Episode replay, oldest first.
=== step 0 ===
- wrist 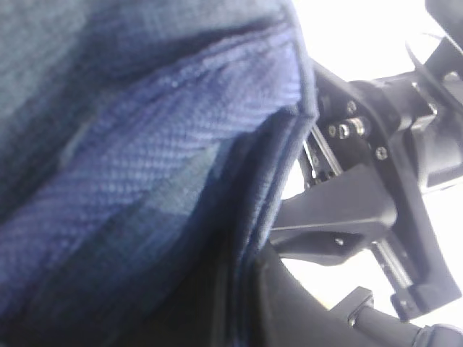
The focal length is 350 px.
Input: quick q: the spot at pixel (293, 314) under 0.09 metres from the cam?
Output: Yes.
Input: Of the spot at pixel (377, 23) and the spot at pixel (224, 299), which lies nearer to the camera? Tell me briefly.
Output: the spot at pixel (224, 299)
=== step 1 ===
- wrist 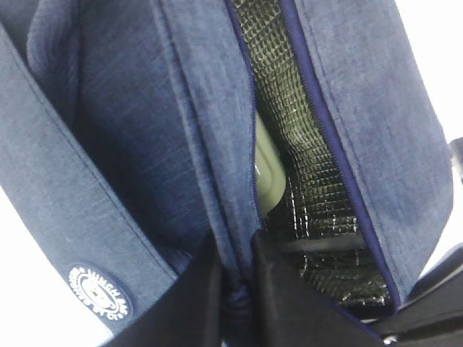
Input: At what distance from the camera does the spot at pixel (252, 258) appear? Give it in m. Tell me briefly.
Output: Looks like 0.100 metres.
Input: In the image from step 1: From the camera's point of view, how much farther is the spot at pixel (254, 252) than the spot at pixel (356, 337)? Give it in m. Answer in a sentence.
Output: The spot at pixel (254, 252) is 0.036 metres farther back.
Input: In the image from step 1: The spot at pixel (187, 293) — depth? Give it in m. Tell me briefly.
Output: Roughly 0.080 metres from the viewpoint.
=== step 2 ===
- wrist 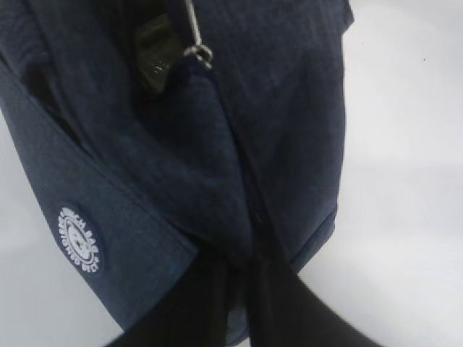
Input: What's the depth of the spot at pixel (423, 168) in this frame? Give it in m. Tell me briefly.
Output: Close to 0.283 metres.
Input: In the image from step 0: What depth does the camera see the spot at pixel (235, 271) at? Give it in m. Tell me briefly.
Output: About 0.092 metres.
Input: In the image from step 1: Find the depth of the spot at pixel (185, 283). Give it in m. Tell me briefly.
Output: Looks like 0.084 metres.
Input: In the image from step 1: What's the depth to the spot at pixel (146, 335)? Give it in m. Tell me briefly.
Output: Approximately 0.064 metres.
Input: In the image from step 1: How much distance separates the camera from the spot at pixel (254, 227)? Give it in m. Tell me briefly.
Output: Roughly 0.103 metres.
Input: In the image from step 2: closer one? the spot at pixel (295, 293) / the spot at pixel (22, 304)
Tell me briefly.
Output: Closer: the spot at pixel (295, 293)
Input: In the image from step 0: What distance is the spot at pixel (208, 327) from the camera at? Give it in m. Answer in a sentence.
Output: That's 0.066 metres.
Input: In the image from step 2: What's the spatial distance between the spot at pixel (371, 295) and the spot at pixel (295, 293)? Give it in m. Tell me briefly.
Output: approx 0.185 metres
